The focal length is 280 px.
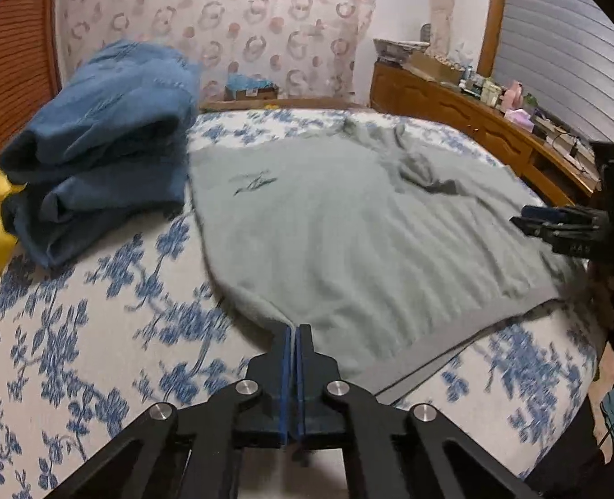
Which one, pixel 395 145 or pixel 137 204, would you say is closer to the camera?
pixel 137 204

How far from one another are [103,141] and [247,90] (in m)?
1.699

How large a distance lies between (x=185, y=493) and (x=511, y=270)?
228mm

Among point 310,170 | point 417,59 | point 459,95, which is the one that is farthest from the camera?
point 417,59

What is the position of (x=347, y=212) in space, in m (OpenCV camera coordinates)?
(0.028, -0.025, 0.189)

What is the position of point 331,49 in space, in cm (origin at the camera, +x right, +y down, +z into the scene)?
(19.0, -142.1, 160.2)

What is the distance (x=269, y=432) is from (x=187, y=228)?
14.6cm

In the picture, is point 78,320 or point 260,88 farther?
point 260,88

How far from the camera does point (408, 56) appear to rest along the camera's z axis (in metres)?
1.500

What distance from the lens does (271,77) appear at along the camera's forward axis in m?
1.649

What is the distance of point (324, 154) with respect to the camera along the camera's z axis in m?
0.257

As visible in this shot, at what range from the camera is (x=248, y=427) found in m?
0.059

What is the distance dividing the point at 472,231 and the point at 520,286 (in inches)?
2.34

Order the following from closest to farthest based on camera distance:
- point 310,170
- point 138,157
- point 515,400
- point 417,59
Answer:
point 515,400, point 138,157, point 310,170, point 417,59

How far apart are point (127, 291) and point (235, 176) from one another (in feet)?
0.400

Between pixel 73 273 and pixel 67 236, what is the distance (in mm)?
25

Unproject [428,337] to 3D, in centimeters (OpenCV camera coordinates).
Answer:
(6.3, 4.5, 13.0)

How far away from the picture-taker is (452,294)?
15.1 cm

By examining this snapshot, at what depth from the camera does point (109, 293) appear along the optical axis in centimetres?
12.8

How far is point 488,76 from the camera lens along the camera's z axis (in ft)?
4.193

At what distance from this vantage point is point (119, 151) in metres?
0.144

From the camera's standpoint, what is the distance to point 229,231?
168mm
